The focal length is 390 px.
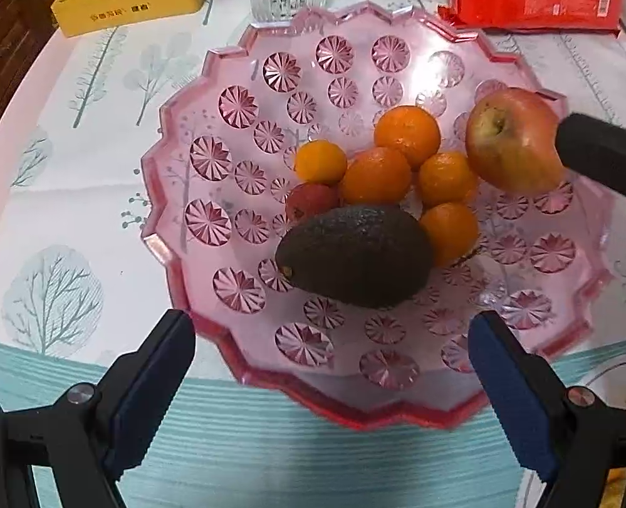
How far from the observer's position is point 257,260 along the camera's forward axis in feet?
0.710

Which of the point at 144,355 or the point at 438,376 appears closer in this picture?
the point at 144,355

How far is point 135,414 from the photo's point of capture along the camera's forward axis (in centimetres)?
7.7

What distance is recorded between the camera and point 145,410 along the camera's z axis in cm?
8.2

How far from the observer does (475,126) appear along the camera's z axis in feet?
0.672

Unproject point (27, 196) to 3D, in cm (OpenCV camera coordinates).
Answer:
(-24.6, -4.2, 26.3)

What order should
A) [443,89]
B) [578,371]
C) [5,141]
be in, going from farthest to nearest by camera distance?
1. [5,141]
2. [443,89]
3. [578,371]

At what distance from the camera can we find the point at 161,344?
0.315 feet

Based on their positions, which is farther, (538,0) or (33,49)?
(33,49)

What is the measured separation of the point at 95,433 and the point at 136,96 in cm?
31.1

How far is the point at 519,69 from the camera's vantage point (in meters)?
0.226

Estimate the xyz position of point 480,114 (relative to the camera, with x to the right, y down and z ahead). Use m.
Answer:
(0.100, -0.081, 0.203)

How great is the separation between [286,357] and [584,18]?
484 mm

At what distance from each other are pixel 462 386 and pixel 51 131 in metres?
0.376

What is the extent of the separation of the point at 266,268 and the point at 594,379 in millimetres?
242

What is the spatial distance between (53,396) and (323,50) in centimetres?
31.4

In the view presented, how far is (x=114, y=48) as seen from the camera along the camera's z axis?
0.324m

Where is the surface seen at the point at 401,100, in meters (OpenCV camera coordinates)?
(0.067, -0.115, 0.269)

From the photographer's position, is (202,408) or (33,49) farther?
(33,49)

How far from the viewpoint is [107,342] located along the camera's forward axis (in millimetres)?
225

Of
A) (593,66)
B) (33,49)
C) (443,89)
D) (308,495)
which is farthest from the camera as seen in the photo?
(33,49)

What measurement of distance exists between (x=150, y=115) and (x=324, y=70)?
0.151m

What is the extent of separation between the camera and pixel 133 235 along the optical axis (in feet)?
0.826
